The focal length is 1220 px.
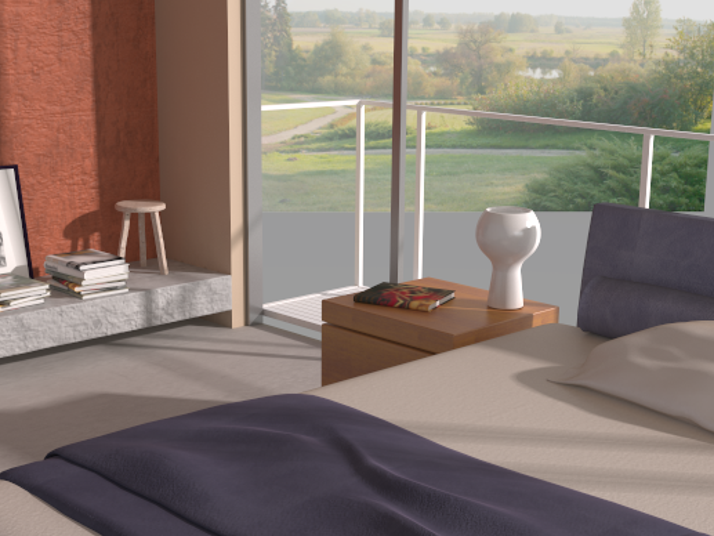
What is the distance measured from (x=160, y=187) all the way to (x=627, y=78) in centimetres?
1811

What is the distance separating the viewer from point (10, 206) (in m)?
5.75

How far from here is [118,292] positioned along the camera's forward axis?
5.65 metres

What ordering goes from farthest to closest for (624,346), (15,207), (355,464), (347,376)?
(15,207), (347,376), (624,346), (355,464)

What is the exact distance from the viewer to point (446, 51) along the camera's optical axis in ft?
74.6

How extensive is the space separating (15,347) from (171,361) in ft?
2.23

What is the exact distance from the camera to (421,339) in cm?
401

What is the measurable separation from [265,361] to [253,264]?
0.70 m

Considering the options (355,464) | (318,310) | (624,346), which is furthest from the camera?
(318,310)

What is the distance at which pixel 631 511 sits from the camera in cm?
250

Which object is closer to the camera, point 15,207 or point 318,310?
point 15,207

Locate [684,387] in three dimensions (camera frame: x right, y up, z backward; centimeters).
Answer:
(83, -30, -308)

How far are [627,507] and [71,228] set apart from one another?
4.08 metres

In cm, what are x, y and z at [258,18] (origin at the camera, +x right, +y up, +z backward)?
(-46, 118, -587)

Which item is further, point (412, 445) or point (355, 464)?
point (412, 445)

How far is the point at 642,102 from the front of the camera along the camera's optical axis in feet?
76.2

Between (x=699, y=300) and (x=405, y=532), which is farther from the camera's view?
(x=699, y=300)

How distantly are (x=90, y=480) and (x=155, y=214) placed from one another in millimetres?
3421

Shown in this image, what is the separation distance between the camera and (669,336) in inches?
129

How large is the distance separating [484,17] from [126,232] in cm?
1759

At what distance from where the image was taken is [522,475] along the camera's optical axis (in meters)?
2.71

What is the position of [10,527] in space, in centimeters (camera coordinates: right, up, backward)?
(-69, -52, -246)

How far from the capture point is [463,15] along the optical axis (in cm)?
2262
